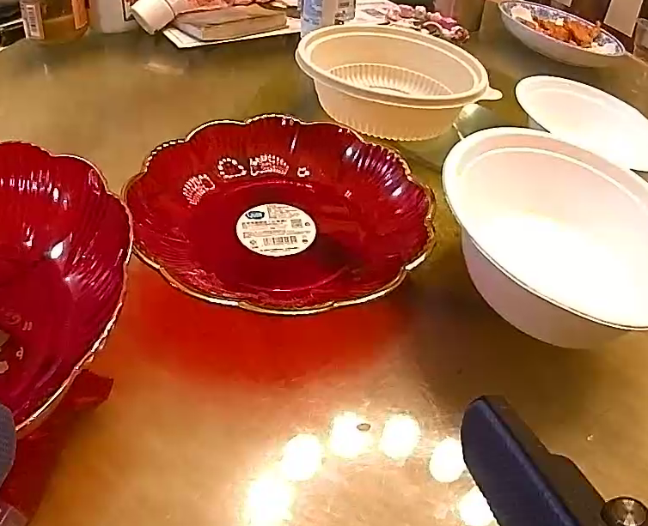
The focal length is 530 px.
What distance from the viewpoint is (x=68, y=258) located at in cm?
23.8

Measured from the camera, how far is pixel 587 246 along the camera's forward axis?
30.2cm

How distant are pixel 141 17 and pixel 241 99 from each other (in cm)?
15.8

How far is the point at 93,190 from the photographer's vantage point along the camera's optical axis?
238 millimetres

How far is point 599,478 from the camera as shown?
240 mm

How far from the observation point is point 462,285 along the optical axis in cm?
32.7

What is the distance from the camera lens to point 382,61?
441 millimetres

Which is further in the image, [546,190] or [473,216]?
[546,190]

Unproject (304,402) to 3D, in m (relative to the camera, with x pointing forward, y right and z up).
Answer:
(0.259, -0.009, -0.069)

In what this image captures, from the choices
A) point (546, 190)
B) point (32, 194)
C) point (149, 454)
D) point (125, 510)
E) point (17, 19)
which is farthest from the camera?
point (17, 19)

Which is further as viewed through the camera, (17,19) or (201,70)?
(17,19)

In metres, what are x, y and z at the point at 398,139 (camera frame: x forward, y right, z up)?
(0.369, 0.054, 0.087)

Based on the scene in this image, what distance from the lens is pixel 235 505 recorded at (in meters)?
0.217

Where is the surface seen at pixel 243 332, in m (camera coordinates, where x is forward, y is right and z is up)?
(0.284, -0.043, -0.038)

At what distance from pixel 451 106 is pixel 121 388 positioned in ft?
0.878

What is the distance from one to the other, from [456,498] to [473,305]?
0.124 m

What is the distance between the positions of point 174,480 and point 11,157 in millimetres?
192

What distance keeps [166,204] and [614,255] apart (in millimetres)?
267

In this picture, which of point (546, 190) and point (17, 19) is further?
point (17, 19)

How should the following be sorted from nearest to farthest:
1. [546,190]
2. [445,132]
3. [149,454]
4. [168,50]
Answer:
1. [149,454]
2. [546,190]
3. [445,132]
4. [168,50]

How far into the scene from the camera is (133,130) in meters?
0.407

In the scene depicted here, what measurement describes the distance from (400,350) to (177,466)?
0.133 meters

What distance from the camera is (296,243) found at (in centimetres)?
28.7
